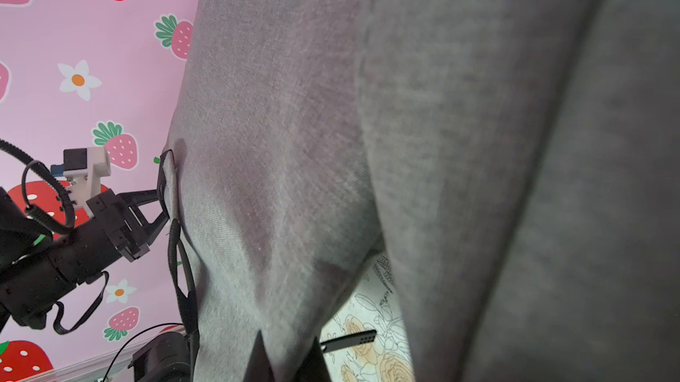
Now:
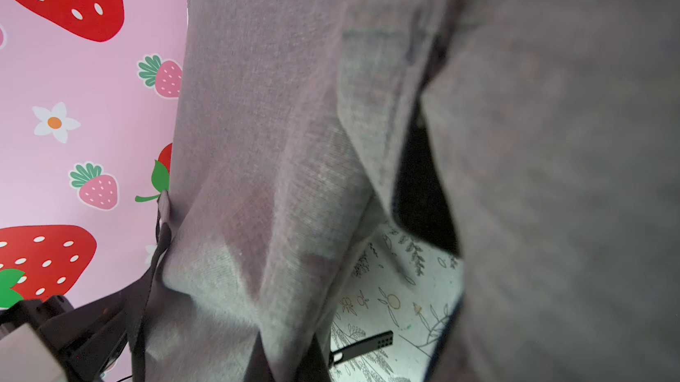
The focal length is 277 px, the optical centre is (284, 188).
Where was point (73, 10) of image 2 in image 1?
out of view
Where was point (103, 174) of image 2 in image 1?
[124, 134]
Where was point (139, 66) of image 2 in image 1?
[156, 26]
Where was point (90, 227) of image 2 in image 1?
[113, 186]
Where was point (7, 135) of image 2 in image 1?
[35, 90]
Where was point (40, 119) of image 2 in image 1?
[64, 75]
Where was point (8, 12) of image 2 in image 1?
out of view
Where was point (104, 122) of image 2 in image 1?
[124, 81]
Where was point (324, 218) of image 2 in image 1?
moved
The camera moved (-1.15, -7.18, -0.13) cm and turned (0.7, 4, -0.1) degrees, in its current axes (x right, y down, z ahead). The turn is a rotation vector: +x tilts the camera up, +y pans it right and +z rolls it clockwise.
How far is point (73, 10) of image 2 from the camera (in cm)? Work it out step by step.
Match in image 1: out of view, so can't triangulate
Estimated depth ~ 44.4 cm
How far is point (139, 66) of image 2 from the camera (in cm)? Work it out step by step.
Match in image 1: (156, 26)
Lens distortion: small, but non-square pixels can throw off triangulation
Estimated depth ~ 51.6 cm
